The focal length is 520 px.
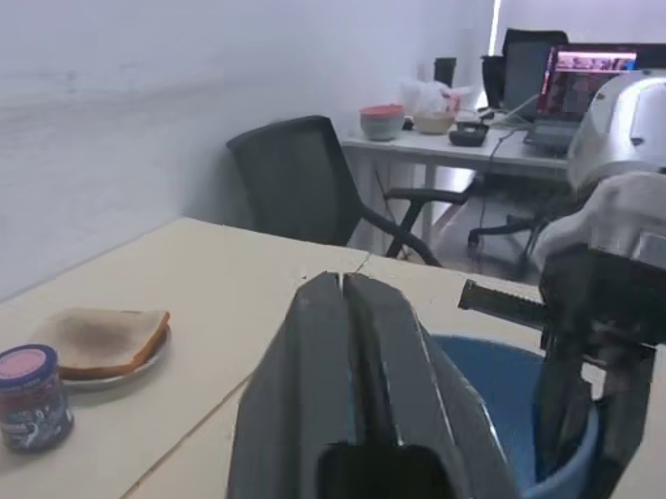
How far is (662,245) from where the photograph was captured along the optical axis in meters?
0.184

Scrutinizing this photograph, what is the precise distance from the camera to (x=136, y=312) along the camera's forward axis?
569mm

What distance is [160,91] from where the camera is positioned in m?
0.820

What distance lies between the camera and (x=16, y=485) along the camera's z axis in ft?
1.190

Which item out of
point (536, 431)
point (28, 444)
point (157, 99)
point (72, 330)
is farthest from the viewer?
point (157, 99)

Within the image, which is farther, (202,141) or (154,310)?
(202,141)

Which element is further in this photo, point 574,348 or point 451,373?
point 574,348

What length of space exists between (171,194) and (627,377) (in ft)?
2.574

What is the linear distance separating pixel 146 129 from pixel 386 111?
700mm

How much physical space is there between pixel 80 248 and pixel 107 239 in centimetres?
4.7

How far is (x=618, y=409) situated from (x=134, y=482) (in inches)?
12.79

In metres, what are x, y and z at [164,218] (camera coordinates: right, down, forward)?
(-0.288, -0.054, 0.869)

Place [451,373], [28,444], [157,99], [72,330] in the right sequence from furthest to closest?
[157,99] → [72,330] → [28,444] → [451,373]

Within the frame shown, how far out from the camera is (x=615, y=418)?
0.656 ft

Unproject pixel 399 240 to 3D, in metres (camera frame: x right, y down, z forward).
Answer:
(0.161, -0.022, 1.268)

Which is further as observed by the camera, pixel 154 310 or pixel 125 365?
pixel 154 310

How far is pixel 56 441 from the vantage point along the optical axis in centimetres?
39.6

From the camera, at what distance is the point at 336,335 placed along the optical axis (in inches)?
2.82

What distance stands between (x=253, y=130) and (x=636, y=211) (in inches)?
33.88

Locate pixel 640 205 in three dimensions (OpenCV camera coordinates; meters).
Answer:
(0.110, -0.016, 0.188)

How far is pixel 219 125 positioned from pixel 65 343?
0.539 m

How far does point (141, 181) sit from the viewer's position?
818 millimetres

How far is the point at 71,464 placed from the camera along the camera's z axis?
38.0cm
